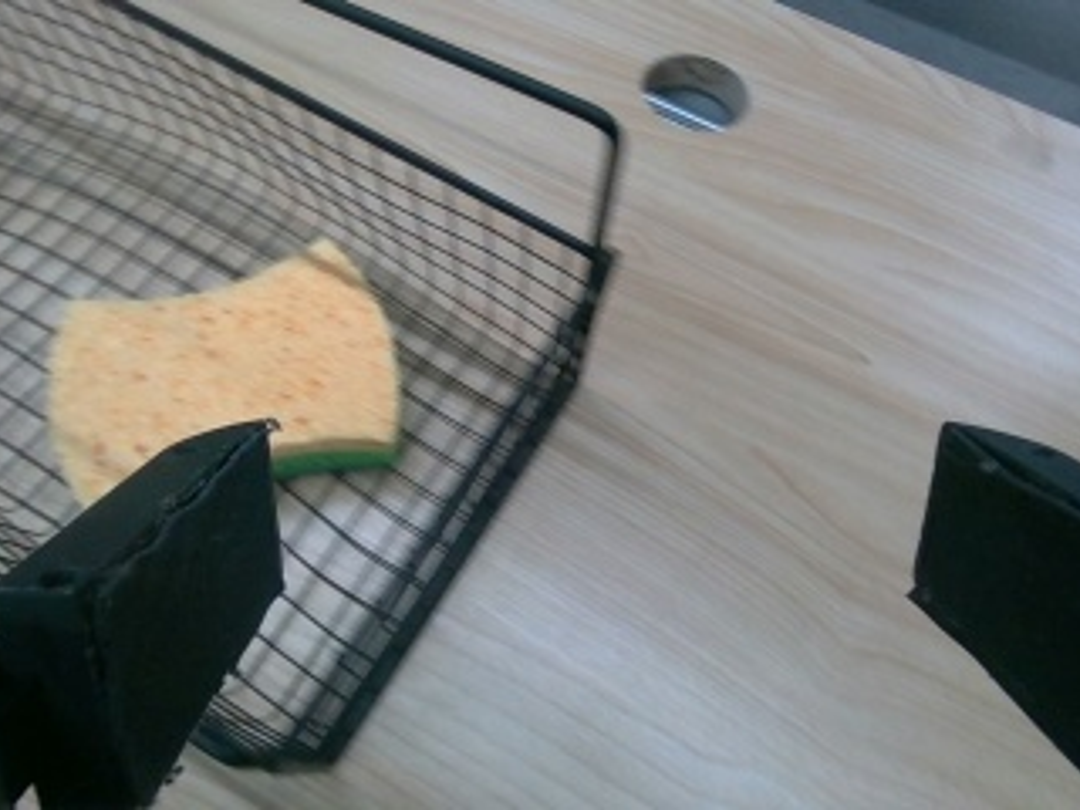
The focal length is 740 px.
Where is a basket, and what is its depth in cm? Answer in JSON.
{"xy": [167, 163], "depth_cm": 29.0}
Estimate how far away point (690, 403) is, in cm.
26.0
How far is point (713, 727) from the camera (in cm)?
21.2
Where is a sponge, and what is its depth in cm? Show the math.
Position in the image: (264, 345)
Edge pixels: (49, 394), (394, 347)
Size in the image = sqrt((394 - 49)^2 + (394 - 347)^2) = 348 px
True size: about 10.1 cm
Distance from the camera = focal length * true size / size in the image = 740 * 10.1 / 348 = 21.5 cm
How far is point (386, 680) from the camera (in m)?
0.211
